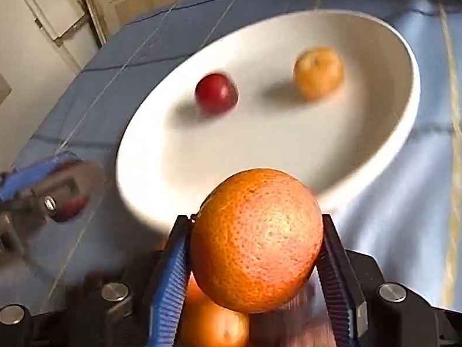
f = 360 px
The orange at (x=257, y=232) is the target; the vertical direction the white oval plate at (x=335, y=143) needs to travel in the image is down.
Since the red fruit at (x=215, y=93) won't move, the white oval plate at (x=335, y=143) must go to the left in the image to meet it.
To reach the white oval plate at (x=335, y=143), the orange at (x=257, y=232) would have to move horizontally in the image, toward the right.
Camera depth of the orange at (x=257, y=232) relative to the red fruit at (x=215, y=93): closer.
In this shot, the vertical image direction of the red fruit at (x=215, y=93) with respect to the orange at (x=257, y=232) is up.
the orange at (x=257, y=232) is the destination; in depth from the camera, the white oval plate at (x=335, y=143) goes closer
